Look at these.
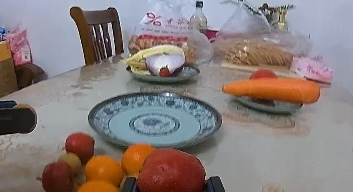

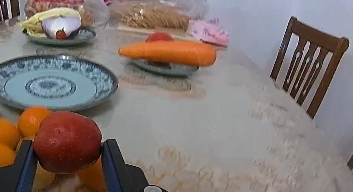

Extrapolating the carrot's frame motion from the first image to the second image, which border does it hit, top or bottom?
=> Top.
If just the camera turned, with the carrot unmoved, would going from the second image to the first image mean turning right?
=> No.
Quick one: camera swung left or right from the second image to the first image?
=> Left.
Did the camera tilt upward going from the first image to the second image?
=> No.
